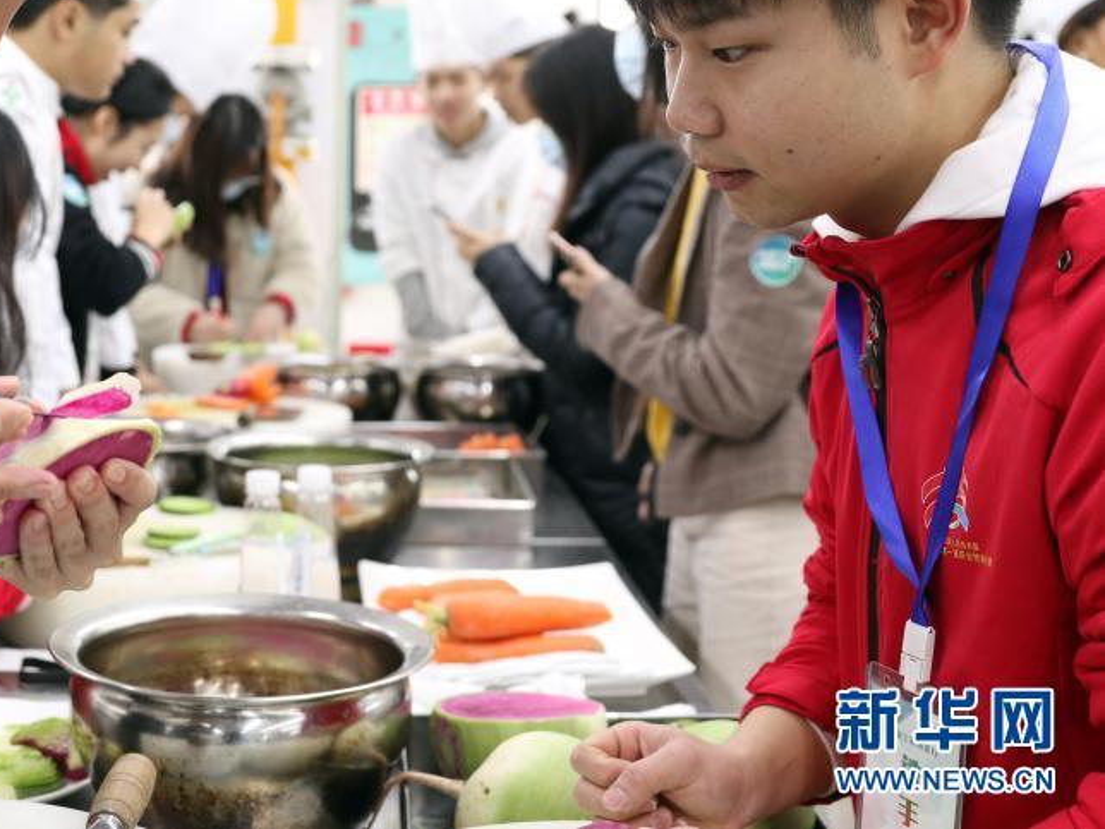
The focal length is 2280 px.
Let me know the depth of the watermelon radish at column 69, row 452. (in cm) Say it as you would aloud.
one hundred forty-one centimetres
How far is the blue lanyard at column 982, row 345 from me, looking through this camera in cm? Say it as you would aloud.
one hundred thirty-six centimetres
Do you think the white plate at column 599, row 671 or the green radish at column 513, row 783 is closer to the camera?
the green radish
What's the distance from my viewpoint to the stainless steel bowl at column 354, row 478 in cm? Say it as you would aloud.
two hundred eleven centimetres
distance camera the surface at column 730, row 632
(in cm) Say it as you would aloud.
two hundred thirty-nine centimetres
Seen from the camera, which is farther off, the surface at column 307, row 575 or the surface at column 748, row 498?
the surface at column 748, row 498
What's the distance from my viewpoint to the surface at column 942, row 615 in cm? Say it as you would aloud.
one hundred forty-one centimetres
